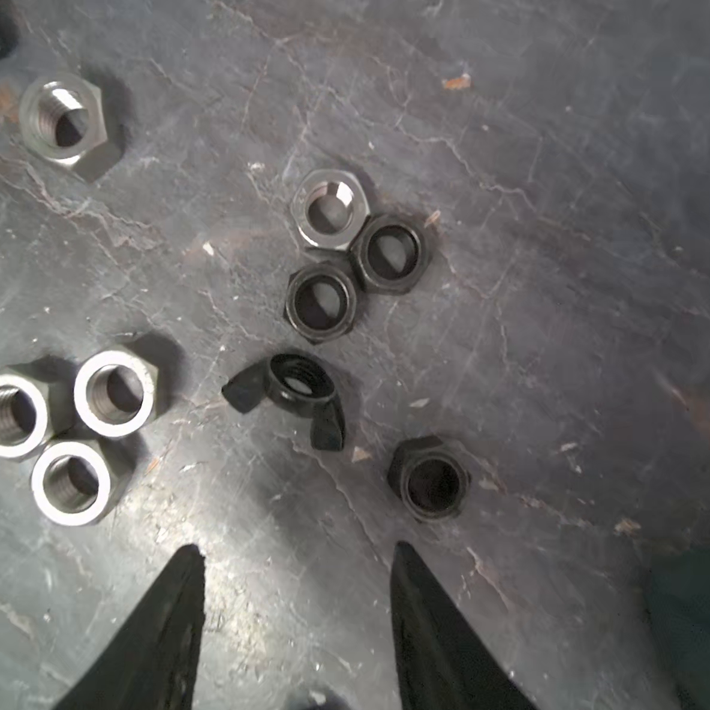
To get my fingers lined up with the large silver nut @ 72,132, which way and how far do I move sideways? 71 mm left
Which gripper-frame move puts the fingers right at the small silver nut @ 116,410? 57 mm left, then 16 mm up, then 40 mm forward
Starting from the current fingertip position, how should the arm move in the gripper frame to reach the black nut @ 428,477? 39 mm right, then 1 mm up, then 30 mm forward
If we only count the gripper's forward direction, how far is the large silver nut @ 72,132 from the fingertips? 76 mm
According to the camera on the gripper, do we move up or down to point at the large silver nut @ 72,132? up
